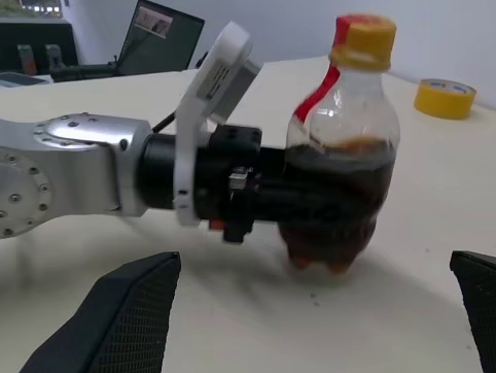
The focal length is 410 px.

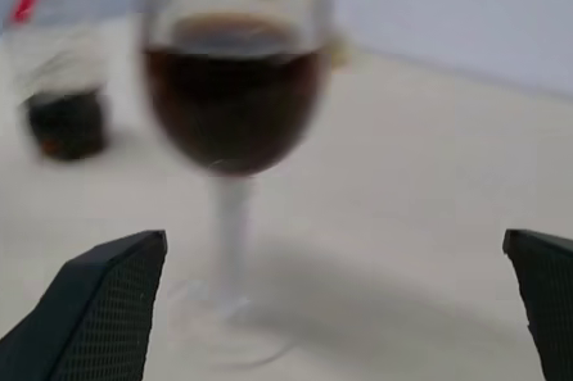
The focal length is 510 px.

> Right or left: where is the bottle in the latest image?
left
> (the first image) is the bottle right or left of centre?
right
